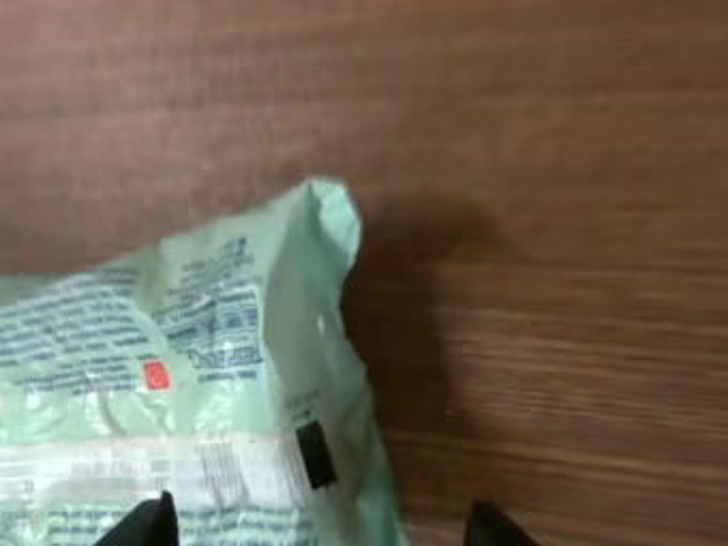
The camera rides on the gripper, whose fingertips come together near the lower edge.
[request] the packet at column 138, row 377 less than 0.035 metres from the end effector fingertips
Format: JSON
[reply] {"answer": false}
